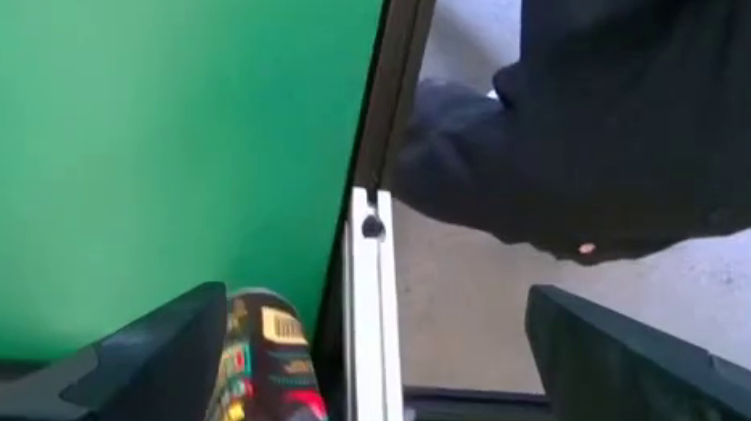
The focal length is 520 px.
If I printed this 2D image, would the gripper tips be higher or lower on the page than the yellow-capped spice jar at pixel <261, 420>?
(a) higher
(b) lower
a
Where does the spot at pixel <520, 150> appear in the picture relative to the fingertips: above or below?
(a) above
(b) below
a
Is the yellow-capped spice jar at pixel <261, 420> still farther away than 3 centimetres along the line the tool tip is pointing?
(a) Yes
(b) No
a
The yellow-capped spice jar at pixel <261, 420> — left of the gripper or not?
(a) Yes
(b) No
a
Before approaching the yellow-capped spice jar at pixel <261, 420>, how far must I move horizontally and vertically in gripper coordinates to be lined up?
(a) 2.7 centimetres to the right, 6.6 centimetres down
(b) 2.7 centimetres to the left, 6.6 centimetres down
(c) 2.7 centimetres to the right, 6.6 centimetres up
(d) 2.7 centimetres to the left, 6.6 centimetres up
b
